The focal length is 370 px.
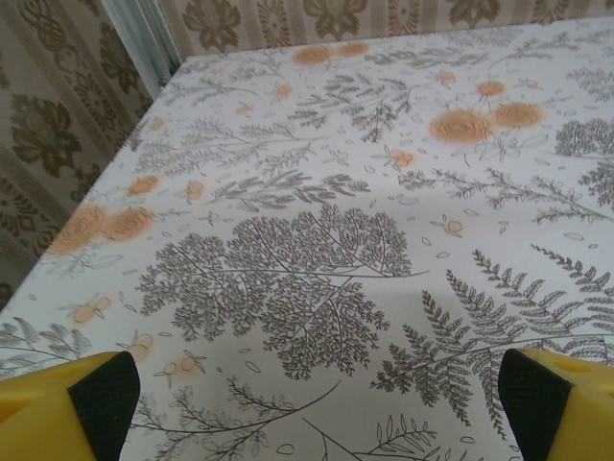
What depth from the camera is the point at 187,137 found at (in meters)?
0.31

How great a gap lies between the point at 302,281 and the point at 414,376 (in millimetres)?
73

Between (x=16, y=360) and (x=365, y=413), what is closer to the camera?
(x=365, y=413)

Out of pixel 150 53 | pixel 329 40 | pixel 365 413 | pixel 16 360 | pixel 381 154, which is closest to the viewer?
pixel 365 413

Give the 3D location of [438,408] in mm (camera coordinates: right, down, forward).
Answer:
(53, 73, 152)

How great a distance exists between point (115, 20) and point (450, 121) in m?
0.36

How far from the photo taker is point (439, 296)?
18.4cm

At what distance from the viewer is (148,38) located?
1.374 feet

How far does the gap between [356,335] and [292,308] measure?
36 millimetres

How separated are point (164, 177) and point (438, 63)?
0.25 meters

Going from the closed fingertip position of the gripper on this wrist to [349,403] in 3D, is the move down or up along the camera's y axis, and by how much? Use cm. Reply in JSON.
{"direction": "down", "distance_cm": 3.9}

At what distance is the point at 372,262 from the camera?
0.667 feet

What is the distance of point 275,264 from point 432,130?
151 mm

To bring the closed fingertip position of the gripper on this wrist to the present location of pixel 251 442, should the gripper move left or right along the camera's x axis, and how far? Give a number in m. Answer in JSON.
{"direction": "left", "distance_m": 0.026}

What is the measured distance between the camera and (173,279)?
0.717 ft

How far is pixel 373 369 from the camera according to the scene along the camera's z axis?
0.548 feet

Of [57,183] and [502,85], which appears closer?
[502,85]

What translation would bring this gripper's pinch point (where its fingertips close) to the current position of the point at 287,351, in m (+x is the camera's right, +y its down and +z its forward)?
(-0.013, 0.023, 0.085)

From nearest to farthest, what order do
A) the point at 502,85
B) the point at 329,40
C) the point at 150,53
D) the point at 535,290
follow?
the point at 535,290 < the point at 502,85 < the point at 329,40 < the point at 150,53

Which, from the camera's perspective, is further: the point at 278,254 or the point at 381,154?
the point at 381,154

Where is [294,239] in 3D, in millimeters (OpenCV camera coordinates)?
(-10, 5, 223)

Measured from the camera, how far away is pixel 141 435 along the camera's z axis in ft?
0.54

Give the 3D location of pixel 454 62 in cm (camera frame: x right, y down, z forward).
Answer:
(12.5, -14.6, 32.2)

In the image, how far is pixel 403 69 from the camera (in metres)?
0.33

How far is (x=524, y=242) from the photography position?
0.20 meters

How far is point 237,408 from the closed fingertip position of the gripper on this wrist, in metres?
0.09

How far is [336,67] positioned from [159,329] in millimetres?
277
